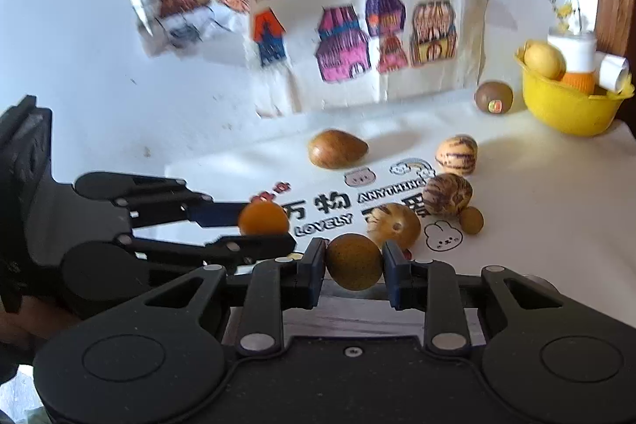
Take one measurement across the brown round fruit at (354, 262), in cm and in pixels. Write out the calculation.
Real size ≈ 2.3 cm
Edge pixels: (354, 233), (354, 290)
Size in the image = 290 − 233 = 57 px
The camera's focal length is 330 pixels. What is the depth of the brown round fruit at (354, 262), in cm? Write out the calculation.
Distance = focal length × real size / size in the image = 330 × 2.3 / 57 = 13.3 cm
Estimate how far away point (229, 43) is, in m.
0.400
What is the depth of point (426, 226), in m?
0.345
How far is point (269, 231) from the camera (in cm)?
20.8
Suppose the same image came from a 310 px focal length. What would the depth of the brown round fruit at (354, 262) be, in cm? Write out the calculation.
Distance = focal length × real size / size in the image = 310 × 2.3 / 57 = 12.5 cm
